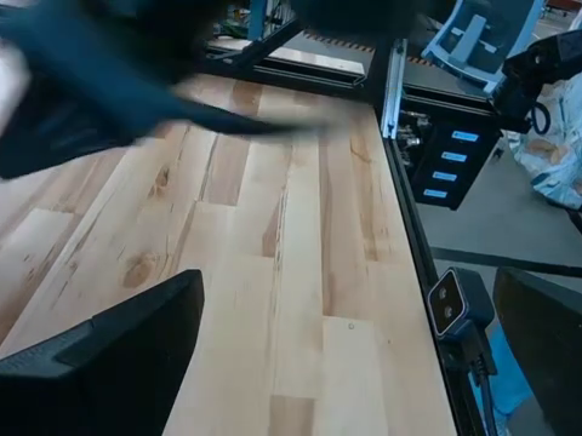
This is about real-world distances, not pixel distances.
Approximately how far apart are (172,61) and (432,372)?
283mm

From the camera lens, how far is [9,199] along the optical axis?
37.0cm

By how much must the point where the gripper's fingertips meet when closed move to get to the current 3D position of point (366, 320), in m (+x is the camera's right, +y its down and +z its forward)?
(0.049, 0.067, 0.222)

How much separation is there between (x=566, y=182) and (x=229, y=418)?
8.069 ft

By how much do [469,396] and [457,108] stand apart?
53.0 cm

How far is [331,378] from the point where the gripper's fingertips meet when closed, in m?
0.20

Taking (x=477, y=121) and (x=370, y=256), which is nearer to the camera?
(x=370, y=256)

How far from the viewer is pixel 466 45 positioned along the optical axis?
2251 mm

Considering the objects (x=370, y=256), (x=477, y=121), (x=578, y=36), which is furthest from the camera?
(x=477, y=121)

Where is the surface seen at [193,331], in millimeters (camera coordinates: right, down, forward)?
(-24, 29, 100)

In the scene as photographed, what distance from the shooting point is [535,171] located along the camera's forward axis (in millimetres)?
2343

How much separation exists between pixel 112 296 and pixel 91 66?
0.22 meters

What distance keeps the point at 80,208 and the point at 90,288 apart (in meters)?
0.10

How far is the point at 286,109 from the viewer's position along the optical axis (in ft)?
1.95

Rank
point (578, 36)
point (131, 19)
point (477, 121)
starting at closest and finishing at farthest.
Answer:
1. point (131, 19)
2. point (578, 36)
3. point (477, 121)

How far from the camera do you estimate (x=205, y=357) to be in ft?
0.94

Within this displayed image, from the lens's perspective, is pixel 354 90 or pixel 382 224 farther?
pixel 354 90

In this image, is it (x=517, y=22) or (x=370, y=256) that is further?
(x=517, y=22)

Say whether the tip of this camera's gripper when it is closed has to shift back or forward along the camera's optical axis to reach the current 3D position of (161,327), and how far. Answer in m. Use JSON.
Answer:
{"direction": "back", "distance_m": 0.024}

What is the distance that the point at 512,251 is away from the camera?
5.984 ft

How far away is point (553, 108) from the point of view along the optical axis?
2.27 m

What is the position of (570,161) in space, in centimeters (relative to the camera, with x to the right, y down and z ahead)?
(151.8, -30.7, 203.2)

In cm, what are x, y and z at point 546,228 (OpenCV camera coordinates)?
(136.6, 5.5, 201.1)

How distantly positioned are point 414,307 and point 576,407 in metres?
0.28

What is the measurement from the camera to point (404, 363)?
30.5 centimetres

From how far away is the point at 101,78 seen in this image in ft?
0.44

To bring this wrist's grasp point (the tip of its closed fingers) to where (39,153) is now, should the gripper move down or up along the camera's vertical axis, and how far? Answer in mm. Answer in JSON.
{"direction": "up", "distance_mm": 49}
